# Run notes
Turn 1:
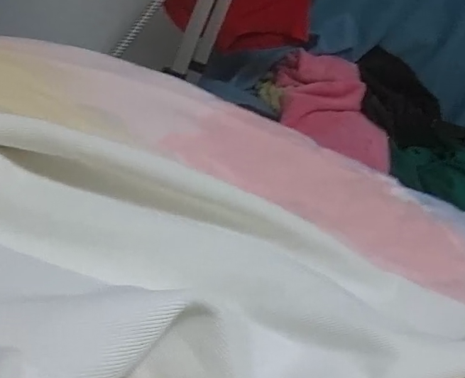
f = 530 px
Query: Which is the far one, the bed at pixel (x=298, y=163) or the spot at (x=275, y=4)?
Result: the spot at (x=275, y=4)
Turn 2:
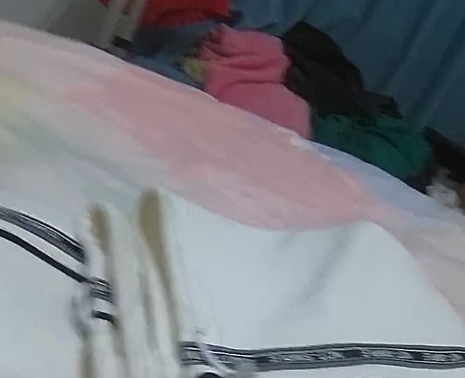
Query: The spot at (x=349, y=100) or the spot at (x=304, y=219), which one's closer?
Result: the spot at (x=304, y=219)
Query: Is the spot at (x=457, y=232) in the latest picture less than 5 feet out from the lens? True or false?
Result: true
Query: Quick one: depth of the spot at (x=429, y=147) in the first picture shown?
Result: 4.5 feet
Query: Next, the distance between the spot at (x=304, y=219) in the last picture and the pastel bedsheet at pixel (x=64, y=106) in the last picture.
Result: 0.8 feet
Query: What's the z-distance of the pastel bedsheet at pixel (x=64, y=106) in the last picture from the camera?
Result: 1.5 feet
